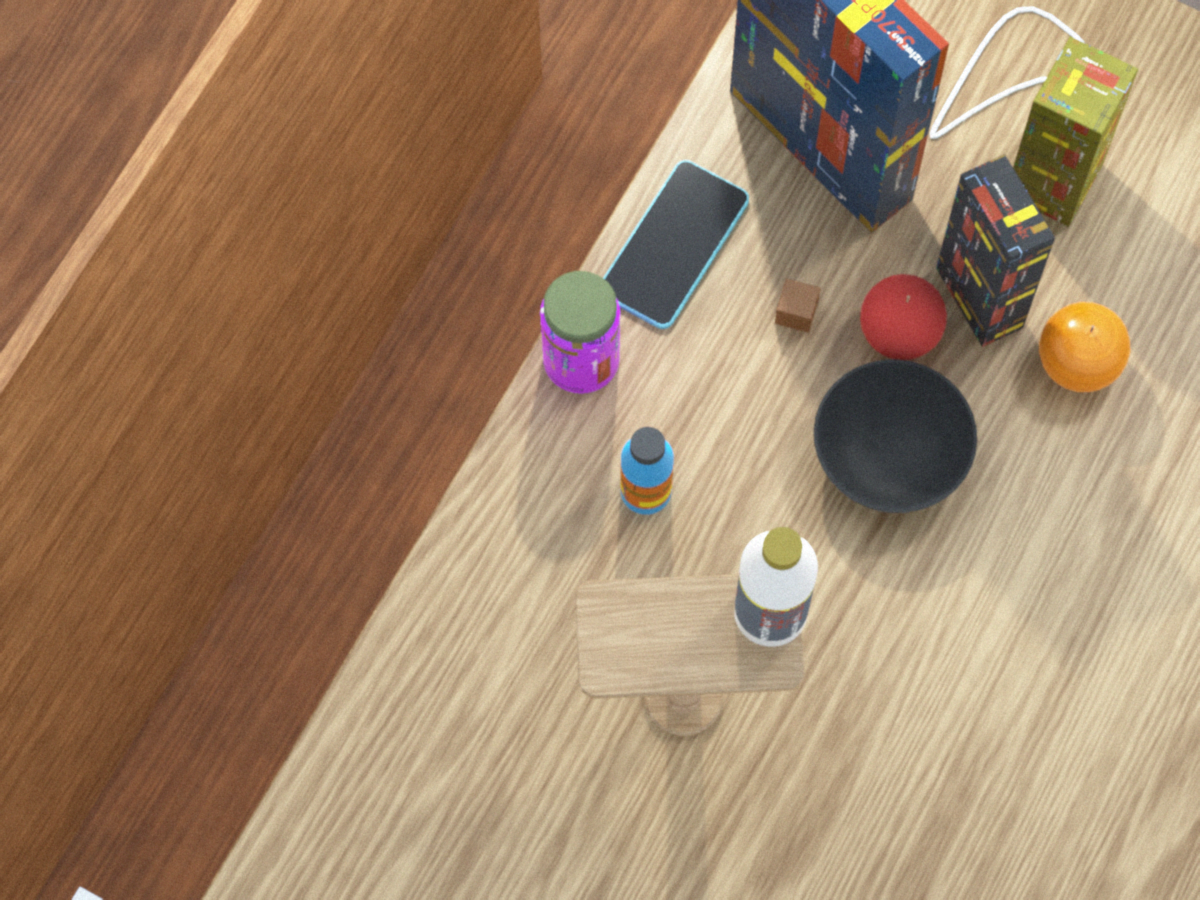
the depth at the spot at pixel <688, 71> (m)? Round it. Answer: 3.6m
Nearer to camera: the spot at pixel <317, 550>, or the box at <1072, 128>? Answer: the box at <1072, 128>
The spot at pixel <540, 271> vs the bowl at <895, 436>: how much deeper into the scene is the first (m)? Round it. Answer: 1.0m
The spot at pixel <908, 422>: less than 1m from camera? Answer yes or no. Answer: no
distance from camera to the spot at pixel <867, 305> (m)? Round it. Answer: 2.5m
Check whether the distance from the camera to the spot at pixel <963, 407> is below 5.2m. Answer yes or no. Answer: yes
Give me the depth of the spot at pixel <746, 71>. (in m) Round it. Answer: 2.6m
